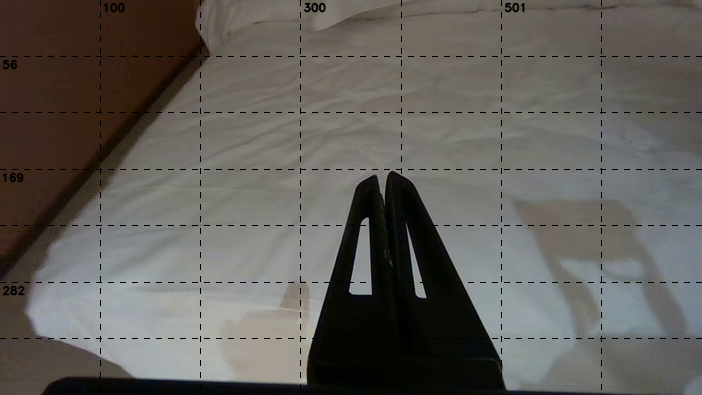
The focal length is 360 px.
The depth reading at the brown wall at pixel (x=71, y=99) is 133.5 centimeters.
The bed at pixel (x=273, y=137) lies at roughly 58.2 centimeters from the camera.
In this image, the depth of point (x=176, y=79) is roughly 199.7 centimeters.
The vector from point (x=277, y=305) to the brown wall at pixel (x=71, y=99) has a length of 145.8 centimeters.
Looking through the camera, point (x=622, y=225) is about 43.4 centimeters away.
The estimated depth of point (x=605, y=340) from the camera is 36.3 centimeters.
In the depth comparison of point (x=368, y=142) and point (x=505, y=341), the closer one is point (x=505, y=341).
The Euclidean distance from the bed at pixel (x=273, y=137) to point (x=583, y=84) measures 61.3 centimeters.
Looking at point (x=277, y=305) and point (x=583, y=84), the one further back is point (x=583, y=84).
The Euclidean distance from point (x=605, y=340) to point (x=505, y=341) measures 9.9 centimeters.
